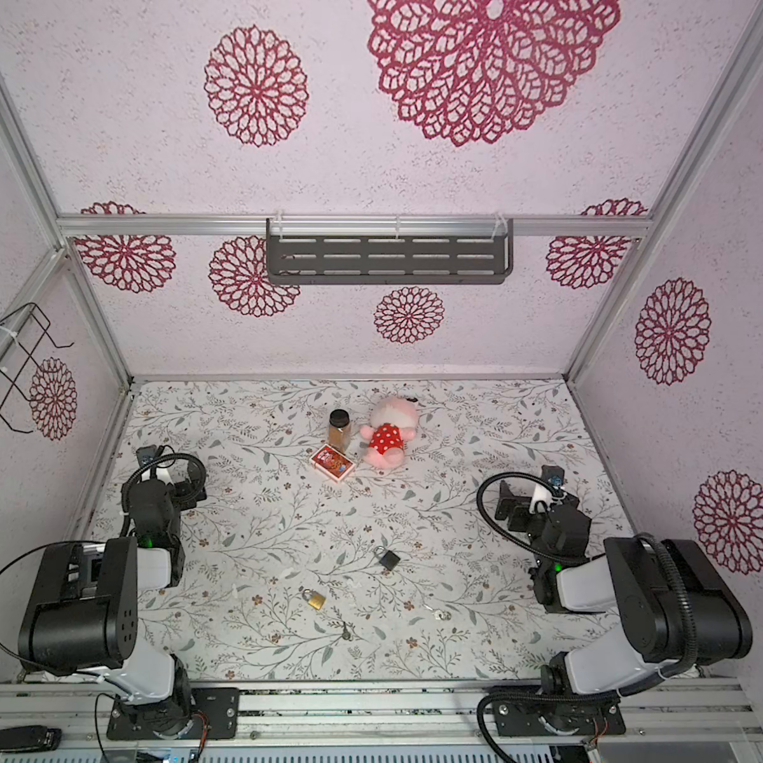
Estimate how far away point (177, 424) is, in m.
1.144
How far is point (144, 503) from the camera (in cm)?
71.2
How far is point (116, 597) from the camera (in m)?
0.471
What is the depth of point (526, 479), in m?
0.804
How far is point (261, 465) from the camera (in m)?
1.064
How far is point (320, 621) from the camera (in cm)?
84.9
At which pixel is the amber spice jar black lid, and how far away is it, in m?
(339, 428), 1.022 m
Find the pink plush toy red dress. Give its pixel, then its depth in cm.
(395, 422), 106.3 cm
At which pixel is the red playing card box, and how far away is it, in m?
(330, 459), 1.051 m
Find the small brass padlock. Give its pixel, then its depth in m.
(316, 599), 0.862 m
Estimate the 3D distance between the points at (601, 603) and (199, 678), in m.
0.627
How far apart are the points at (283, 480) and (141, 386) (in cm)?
49.2
